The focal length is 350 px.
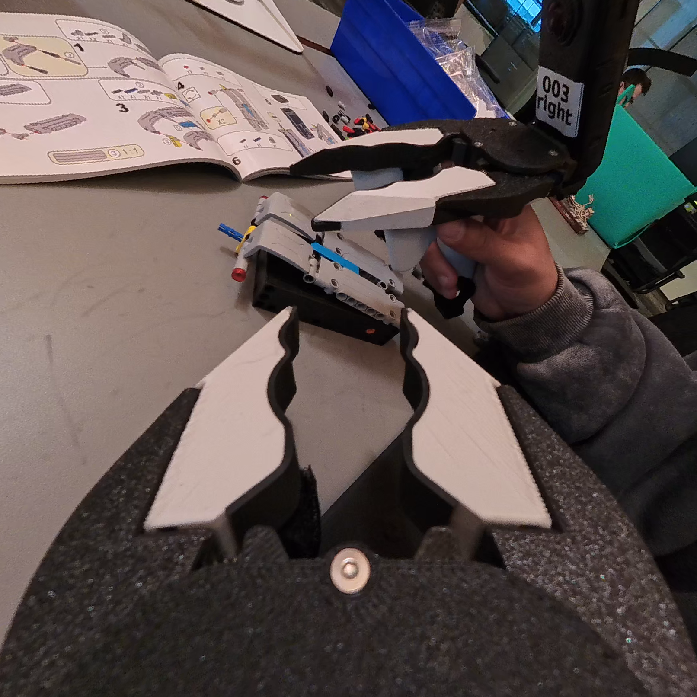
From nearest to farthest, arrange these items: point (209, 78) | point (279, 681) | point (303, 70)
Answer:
point (279, 681), point (209, 78), point (303, 70)

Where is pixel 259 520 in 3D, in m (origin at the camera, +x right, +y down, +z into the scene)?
(-0.017, 0.033, 0.068)

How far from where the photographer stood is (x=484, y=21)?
435.6 centimetres

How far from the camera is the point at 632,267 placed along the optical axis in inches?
108.91

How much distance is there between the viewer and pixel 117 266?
0.19m

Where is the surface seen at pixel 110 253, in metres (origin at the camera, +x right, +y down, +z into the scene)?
(-0.126, -0.051, 0.187)

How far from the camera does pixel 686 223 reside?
2.54 m

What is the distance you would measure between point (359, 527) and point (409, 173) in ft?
0.71

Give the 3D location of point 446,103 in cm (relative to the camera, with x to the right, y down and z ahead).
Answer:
(13.4, -33.5, 46.9)

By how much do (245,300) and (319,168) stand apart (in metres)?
0.10

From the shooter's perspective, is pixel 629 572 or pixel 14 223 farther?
pixel 14 223

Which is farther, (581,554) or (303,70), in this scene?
(303,70)

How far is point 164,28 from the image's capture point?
0.32 m

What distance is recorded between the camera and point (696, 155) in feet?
14.05

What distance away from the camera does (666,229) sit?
103.84 inches

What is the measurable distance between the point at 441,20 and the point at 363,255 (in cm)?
57.5

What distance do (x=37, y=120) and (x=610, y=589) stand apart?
11.90 inches

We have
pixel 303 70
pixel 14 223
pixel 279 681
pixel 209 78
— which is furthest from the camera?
pixel 303 70

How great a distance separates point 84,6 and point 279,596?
16.75 inches

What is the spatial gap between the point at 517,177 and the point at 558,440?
0.568ft

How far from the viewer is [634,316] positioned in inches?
11.54

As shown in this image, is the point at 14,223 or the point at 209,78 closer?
the point at 14,223

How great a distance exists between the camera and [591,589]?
0.05 meters
